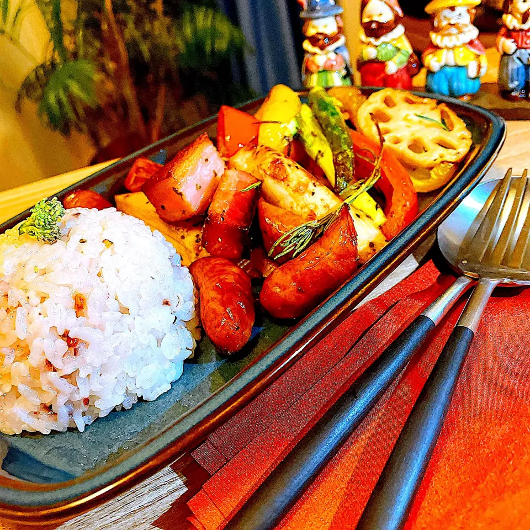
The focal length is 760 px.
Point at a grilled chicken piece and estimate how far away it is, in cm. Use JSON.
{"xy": [302, 194], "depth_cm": 33.3}
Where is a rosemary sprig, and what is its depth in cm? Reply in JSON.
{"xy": [322, 224], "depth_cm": 31.9}
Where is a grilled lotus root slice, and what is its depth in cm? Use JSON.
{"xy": [415, 128], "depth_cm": 37.1}
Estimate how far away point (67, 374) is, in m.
0.285
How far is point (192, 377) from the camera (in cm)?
29.9
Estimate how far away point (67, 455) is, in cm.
27.5
